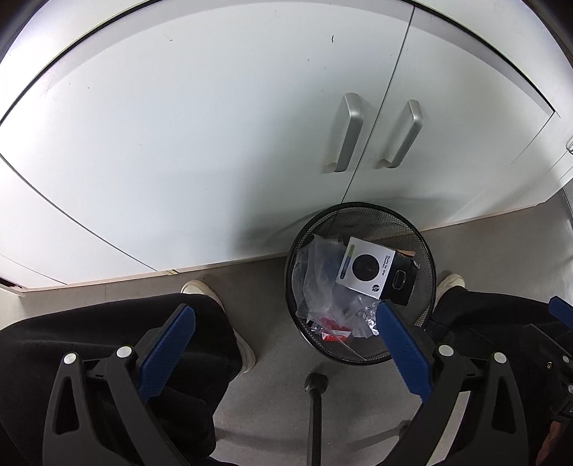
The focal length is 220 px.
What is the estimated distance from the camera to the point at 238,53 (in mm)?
108

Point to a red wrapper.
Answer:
(334, 335)

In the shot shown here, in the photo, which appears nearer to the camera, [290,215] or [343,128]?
[343,128]

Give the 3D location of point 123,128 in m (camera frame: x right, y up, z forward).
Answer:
(-0.132, 0.085, 0.132)

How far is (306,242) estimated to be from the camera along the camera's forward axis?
0.333 m

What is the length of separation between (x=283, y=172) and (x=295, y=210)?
0.093m

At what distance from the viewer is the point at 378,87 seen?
0.150m

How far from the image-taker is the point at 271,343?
51.8 cm

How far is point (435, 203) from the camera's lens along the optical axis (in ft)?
1.362

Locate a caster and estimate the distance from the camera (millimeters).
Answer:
(315, 383), 469 millimeters

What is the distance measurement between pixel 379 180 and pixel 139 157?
0.974ft

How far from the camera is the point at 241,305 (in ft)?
1.794

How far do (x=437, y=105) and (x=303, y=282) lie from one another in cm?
28.4

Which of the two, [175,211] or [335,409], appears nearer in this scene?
[175,211]

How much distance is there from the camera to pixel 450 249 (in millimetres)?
629

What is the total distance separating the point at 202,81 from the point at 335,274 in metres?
0.311

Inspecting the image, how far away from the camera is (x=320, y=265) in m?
0.336

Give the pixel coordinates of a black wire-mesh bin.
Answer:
(429, 267)

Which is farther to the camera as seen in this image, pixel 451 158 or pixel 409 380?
pixel 451 158

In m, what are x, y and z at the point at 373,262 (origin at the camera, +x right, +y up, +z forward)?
(0.136, -0.045, 0.329)
